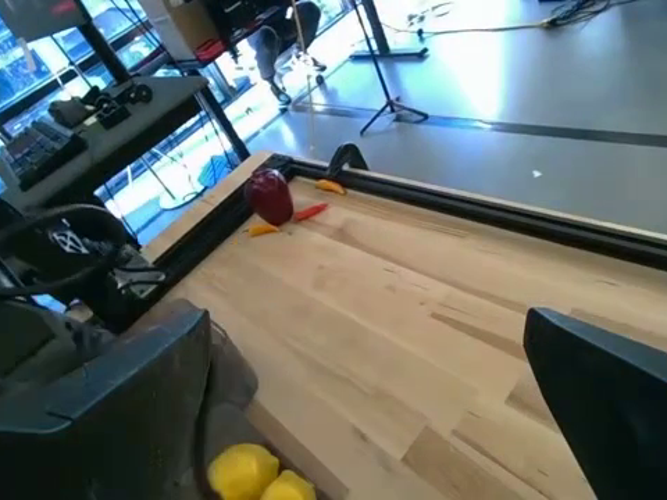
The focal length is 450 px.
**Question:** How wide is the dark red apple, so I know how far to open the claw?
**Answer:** 2.5 inches

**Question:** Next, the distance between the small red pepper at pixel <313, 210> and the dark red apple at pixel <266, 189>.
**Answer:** 3.1 inches

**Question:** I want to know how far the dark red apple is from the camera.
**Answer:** 26.8 inches

